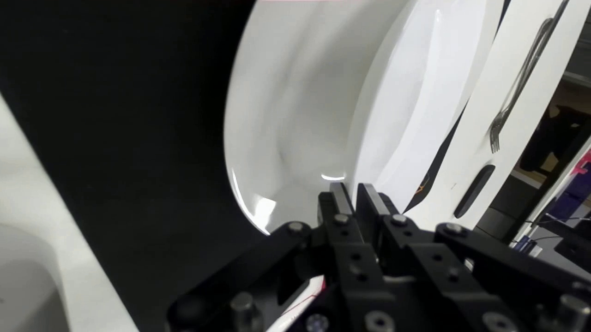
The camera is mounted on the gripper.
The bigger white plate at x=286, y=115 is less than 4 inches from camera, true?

No

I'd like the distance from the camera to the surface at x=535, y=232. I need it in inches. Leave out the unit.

99

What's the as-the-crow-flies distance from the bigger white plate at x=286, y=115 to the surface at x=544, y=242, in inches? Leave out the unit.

118

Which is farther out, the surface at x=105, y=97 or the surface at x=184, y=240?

surface at x=184, y=240

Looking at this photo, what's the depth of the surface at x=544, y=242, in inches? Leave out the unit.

98

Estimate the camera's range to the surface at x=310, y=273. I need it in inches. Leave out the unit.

5

